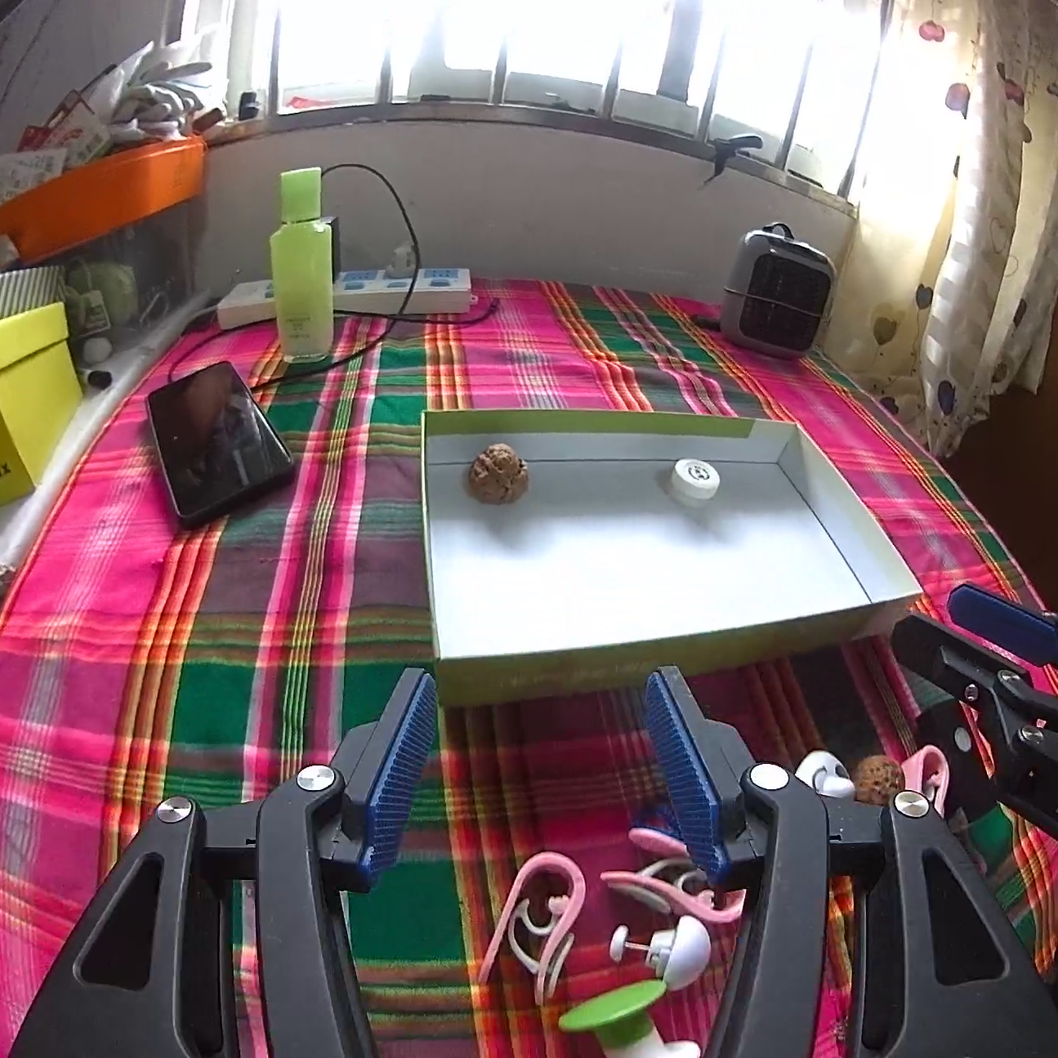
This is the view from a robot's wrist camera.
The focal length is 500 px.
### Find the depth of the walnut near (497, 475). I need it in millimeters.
I'd say 241 millimeters.

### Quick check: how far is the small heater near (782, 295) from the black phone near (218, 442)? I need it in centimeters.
Estimated: 51.7 centimeters.

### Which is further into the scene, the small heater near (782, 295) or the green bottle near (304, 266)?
The small heater sits farther back.

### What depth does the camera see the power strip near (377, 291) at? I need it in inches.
I'd estimate 15.9 inches.

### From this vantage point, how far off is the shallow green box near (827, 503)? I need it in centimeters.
Looks like 27.8 centimeters.

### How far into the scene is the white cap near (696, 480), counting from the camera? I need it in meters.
The camera is 0.263 meters from the white cap near (696, 480).

